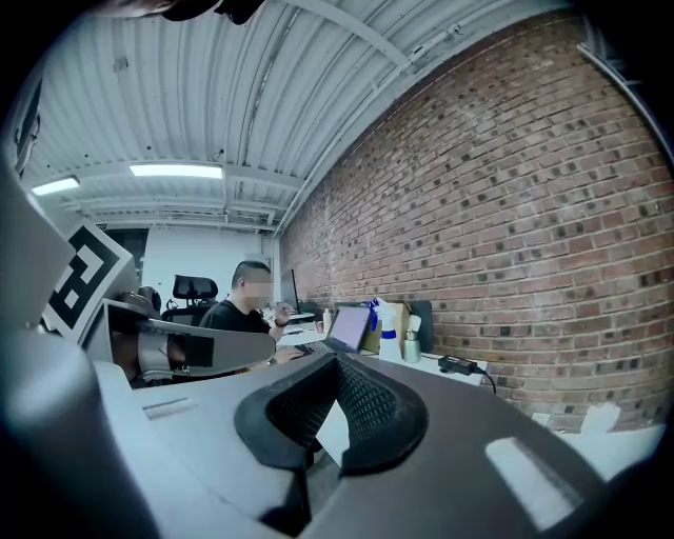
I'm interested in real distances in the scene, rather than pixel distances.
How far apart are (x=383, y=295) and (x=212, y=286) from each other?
1.215 meters

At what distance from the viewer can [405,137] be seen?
828 millimetres

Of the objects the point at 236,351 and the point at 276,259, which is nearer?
the point at 236,351

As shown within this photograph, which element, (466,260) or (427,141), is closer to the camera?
(466,260)

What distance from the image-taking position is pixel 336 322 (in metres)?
0.956

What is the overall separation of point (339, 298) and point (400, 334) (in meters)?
0.851

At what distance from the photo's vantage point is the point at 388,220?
994 millimetres

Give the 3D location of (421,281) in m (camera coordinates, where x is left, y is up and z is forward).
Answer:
(-0.449, -0.062, 0.795)

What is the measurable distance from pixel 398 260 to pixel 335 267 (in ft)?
2.308

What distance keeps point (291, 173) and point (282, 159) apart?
0.897 ft

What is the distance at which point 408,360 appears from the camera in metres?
0.570

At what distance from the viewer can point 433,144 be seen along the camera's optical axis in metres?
0.688

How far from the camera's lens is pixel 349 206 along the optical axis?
1.343m

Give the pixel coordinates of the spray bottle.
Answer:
(390, 325)

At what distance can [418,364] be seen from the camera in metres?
0.537

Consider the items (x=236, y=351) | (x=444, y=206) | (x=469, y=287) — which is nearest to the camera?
(x=236, y=351)

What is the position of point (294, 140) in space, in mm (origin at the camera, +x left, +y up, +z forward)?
(508, 1517, 1526)

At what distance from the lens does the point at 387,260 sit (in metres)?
0.999
